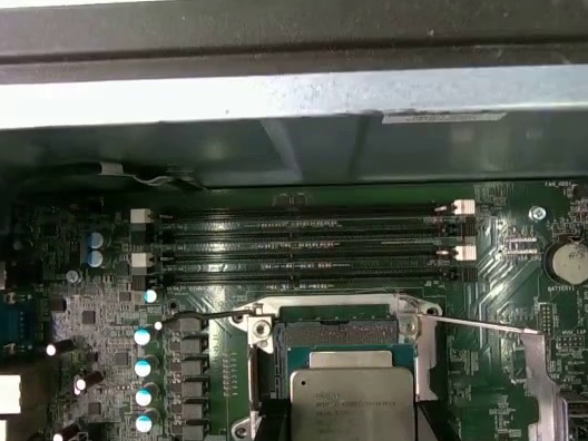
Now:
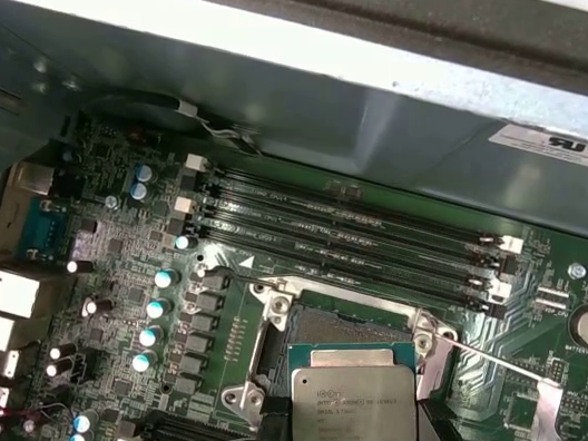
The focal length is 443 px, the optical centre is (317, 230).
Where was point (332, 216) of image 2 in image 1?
[287, 229]
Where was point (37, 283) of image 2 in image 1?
[18, 377]
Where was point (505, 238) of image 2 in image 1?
[456, 203]
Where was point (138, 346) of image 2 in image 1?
[138, 408]
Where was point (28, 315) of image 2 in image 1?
[18, 411]
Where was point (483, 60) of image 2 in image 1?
[305, 64]
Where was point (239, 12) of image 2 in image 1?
[63, 86]
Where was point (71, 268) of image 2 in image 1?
[51, 352]
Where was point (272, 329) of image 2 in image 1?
[261, 353]
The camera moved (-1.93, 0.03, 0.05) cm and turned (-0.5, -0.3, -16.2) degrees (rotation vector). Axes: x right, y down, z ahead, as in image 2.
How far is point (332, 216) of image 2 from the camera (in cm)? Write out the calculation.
In image 1: (287, 229)
Lens distortion: small
Corrected for the turn = (287, 229) rotated by (0.5, 0.3, 16.2) degrees = (291, 217)
Disparity in x = 291 - 332 = -41 px
Pixels from centre = 291 - 317 = -26 px
Depth = (focal length * move right - pixels from centre * move ahead) / disparity = (443 * (-1.93) - (-26) * 0.05) / (-41) = (-854.99 - (-1.3)) / (-41) = -853.69 / (-41) = 20.8 cm
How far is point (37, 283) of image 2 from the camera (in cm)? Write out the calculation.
In image 1: (18, 377)
Lens distortion: small
Corrected for the turn = (18, 377) rotated by (0.5, 0.3, 16.2) degrees = (-6, 284)
Disparity in x = -6 - 37 = -43 px
Pixels from centre = -6 - 317 = -323 px
Depth = (focal length * move right - pixels from centre * move ahead) / disparity = (443 * (-1.93) - (-323) * 0.05) / (-43) = (-854.99 - (-16.15)) / (-43) = -838.84 / (-43) = 19.5 cm
